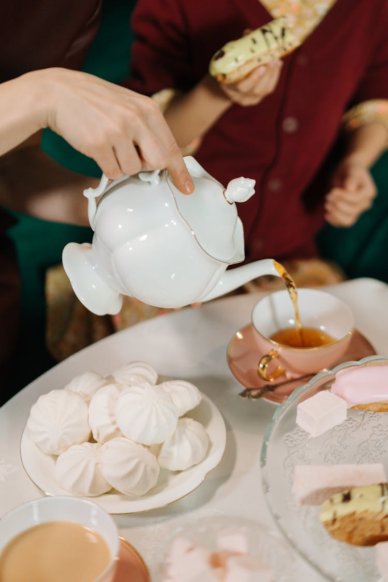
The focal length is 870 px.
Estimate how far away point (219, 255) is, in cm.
75.3
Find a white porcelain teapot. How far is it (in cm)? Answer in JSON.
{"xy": [162, 241], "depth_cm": 73.8}
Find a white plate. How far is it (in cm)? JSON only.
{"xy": [165, 481], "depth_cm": 76.9}
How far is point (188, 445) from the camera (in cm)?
76.2
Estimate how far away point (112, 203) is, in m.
0.751
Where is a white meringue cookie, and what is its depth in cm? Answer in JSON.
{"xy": [59, 421], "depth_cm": 76.8}
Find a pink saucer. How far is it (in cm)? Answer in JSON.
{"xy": [249, 363], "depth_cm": 92.0}
